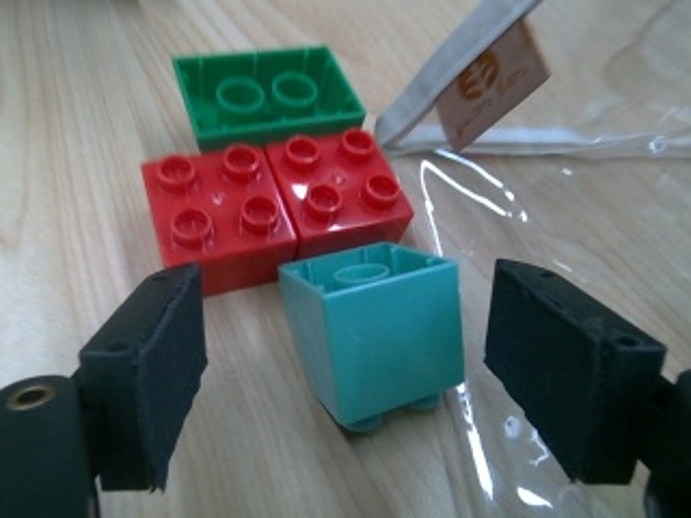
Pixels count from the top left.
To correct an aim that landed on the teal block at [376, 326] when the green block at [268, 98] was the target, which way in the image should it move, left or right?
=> left
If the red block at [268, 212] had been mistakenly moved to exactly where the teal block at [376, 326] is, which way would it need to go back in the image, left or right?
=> left
